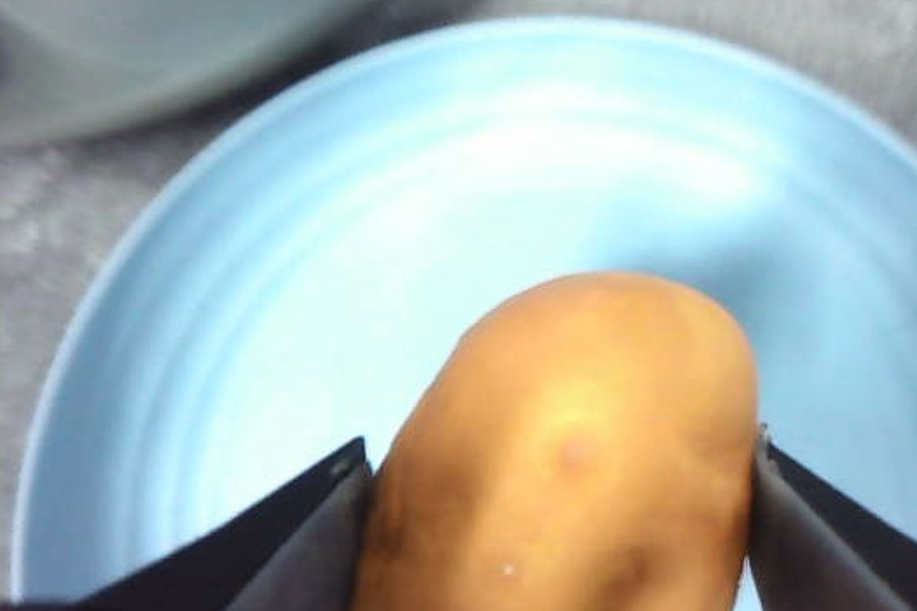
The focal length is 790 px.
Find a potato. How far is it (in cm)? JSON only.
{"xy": [563, 501], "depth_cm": 9.9}
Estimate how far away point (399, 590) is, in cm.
10.4
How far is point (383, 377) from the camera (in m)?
0.172
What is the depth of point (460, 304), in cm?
17.4
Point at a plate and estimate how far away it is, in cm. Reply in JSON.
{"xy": [271, 318], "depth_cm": 17.4}
